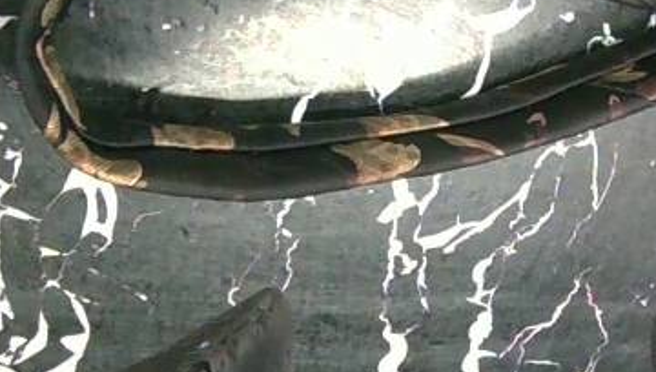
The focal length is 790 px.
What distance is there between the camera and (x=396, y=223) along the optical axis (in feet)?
0.84

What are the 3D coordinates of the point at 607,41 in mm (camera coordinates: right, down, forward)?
(89, -47, 242)

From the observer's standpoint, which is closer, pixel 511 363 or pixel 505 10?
pixel 505 10

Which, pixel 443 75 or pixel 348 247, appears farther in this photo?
pixel 348 247

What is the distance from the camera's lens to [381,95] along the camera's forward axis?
23.2 centimetres

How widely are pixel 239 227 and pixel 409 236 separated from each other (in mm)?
55

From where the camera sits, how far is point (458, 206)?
258 mm

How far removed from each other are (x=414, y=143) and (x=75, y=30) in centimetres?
9.1

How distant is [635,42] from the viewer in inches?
9.53

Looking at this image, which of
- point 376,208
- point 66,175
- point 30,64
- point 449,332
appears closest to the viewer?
point 30,64

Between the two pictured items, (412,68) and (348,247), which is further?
(348,247)

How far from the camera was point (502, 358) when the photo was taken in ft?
0.97

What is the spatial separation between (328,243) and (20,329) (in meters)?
0.09

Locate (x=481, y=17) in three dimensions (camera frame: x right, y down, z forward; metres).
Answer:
(0.045, -0.049, 0.228)

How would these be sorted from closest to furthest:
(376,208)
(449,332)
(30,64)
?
(30,64)
(376,208)
(449,332)

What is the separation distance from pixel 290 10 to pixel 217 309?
0.316 feet

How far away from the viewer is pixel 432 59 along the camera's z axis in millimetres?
231

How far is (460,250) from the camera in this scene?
26.6cm

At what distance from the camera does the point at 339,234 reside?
9.90 inches

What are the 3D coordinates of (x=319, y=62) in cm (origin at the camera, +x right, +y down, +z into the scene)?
(-0.1, -3.4, 22.4)

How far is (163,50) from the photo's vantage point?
21.2cm

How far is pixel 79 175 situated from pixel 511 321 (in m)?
0.16

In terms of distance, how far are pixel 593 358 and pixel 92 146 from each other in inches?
8.27
